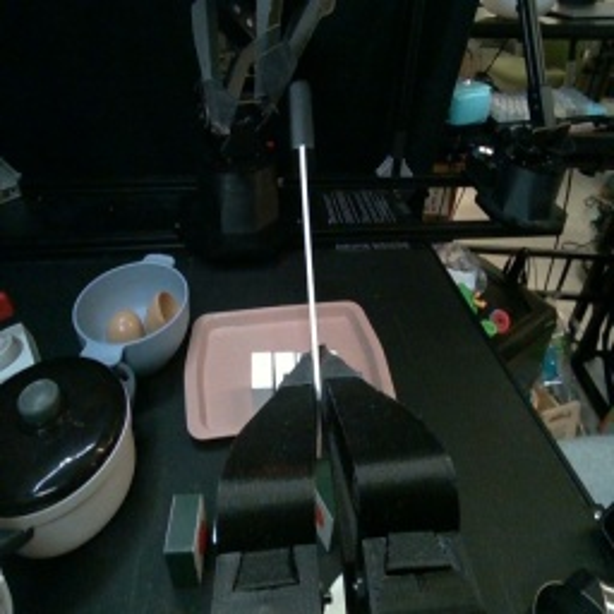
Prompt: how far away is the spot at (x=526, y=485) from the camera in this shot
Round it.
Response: Around 36 centimetres.

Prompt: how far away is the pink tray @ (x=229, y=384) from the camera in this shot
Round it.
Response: Around 41 centimetres.

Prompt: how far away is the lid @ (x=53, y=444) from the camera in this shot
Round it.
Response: Around 27 centimetres.

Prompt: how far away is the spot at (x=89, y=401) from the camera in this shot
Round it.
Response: Around 30 centimetres.

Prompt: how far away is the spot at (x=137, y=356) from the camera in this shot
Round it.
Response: Around 37 centimetres.

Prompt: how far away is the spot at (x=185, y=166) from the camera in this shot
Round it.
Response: Around 77 centimetres.

